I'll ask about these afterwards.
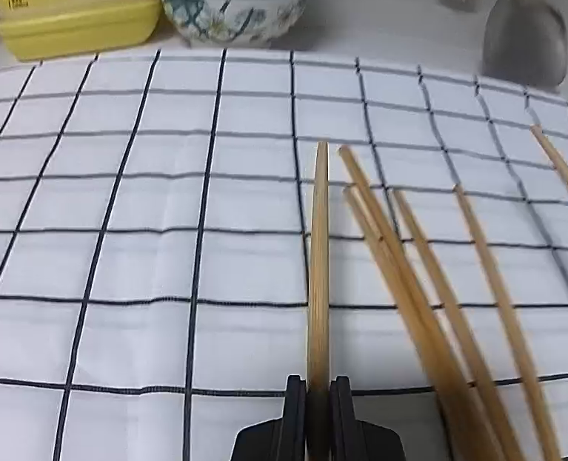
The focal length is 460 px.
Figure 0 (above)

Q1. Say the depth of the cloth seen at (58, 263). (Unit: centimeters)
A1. 18.7 cm

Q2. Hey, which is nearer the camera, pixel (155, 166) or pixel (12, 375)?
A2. Pixel (12, 375)

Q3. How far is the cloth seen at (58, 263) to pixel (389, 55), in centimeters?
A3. 32.3 cm

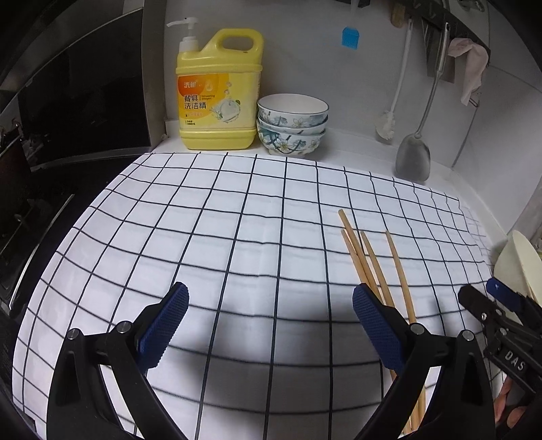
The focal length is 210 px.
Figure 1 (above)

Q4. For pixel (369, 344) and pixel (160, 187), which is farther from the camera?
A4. Pixel (160, 187)

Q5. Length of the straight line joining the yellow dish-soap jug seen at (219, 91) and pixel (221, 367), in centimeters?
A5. 34.6 cm

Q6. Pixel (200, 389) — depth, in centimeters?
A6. 10.8 cm

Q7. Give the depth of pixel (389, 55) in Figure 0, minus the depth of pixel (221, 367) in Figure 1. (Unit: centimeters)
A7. 25.7 cm

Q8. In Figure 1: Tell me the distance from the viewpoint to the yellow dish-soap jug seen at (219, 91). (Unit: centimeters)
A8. 26.7 cm

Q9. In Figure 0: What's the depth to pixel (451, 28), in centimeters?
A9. 41.5 cm

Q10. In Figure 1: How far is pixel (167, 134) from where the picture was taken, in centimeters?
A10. 38.6 cm

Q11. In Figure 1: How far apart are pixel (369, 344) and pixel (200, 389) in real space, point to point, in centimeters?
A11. 14.1 cm

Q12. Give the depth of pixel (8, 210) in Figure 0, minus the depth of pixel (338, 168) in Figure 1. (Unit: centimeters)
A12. -10.8 cm

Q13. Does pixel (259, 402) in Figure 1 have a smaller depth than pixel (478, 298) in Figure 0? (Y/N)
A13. Y

